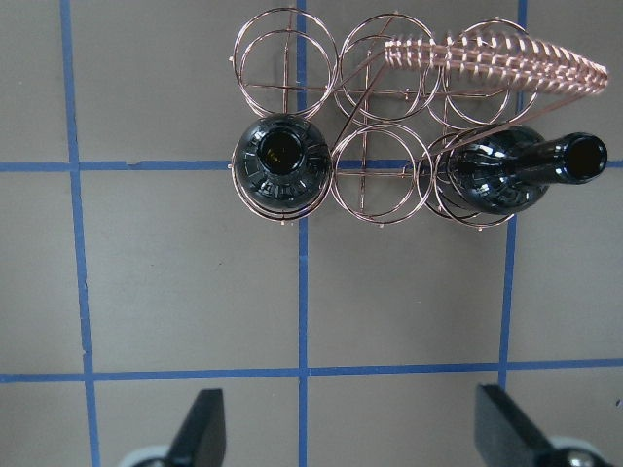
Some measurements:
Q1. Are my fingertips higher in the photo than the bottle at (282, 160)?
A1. No.

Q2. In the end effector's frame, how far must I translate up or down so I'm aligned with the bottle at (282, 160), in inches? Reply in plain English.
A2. The TCP, moving up or down in the end effector's frame to center on the bottle at (282, 160), needs to go 3.6 inches up.

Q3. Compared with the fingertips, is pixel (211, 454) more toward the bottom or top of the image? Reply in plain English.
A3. Pixel (211, 454) is closer to the bottom edge than the fingertips.

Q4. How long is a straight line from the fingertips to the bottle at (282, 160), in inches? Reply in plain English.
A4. Distance from the claw tips to the bottle at (282, 160) is estimated at 5.1 inches.

